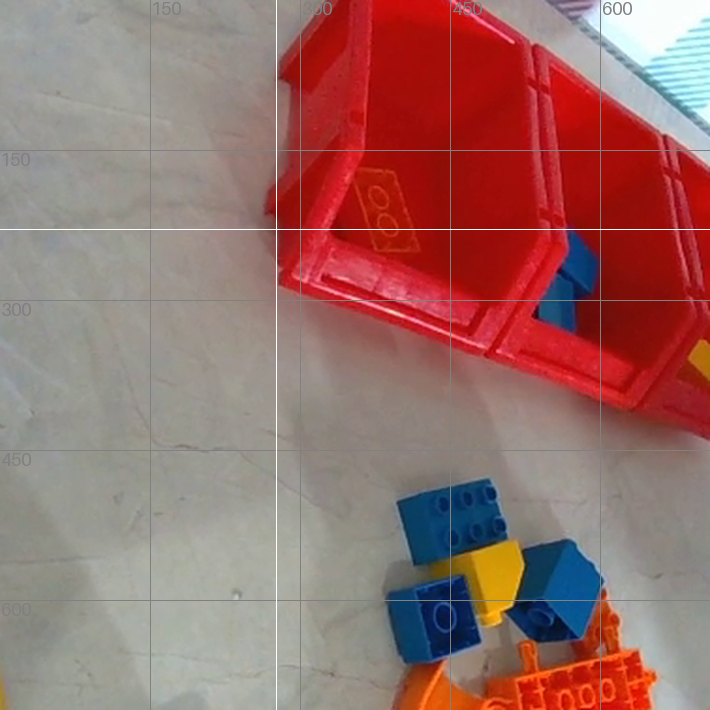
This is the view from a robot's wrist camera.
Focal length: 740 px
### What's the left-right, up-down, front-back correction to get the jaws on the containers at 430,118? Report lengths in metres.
0.042 m right, 0.031 m up, 0.409 m forward

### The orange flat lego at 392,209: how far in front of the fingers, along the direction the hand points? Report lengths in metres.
0.326 m

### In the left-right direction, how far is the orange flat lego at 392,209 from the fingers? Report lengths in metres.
0.015 m right

